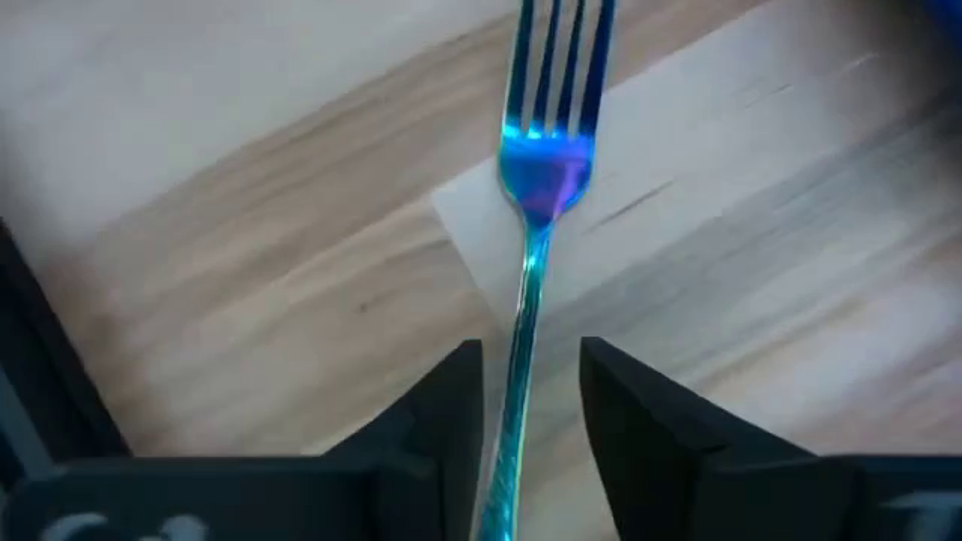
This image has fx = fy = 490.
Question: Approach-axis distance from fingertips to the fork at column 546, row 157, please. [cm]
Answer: 3.8

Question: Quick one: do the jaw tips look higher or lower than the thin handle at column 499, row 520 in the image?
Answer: higher

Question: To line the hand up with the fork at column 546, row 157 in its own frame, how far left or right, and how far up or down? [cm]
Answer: 0.6 to the right; 4.1 up

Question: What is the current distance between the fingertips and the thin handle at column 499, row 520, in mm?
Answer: 50

